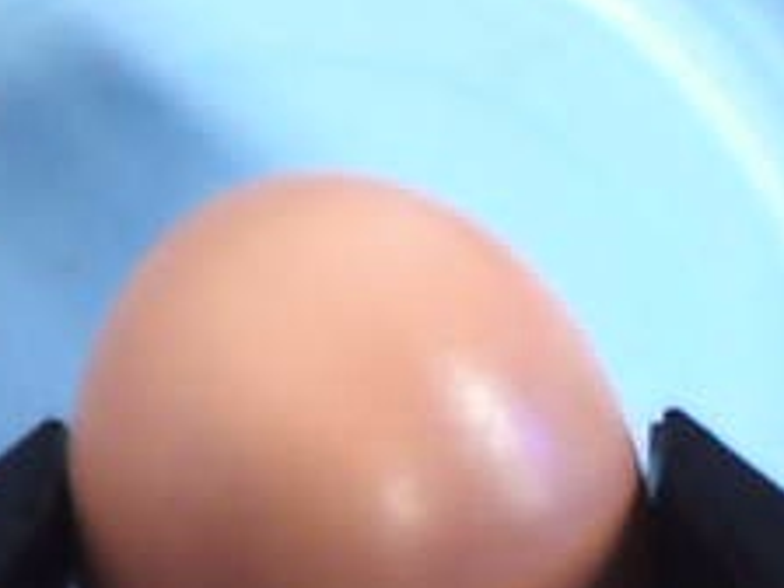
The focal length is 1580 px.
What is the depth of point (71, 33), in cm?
18.9
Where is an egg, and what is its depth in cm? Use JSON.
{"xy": [362, 498], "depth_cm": 10.3}
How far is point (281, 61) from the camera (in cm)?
20.0
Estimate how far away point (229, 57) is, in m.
0.197
